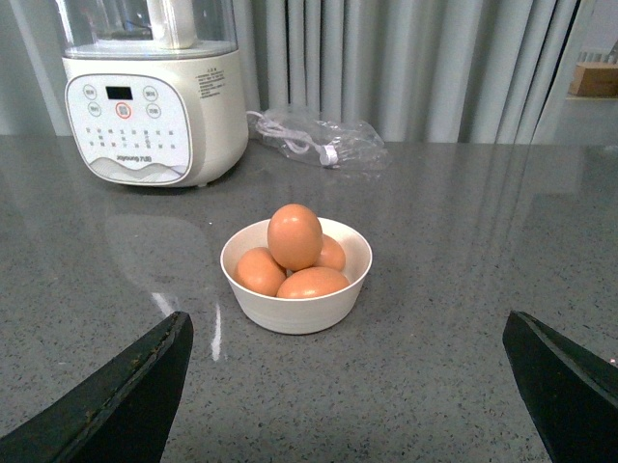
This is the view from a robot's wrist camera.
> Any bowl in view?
Yes.
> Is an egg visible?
Yes.
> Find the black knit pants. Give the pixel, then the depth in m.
I can't see the black knit pants here.
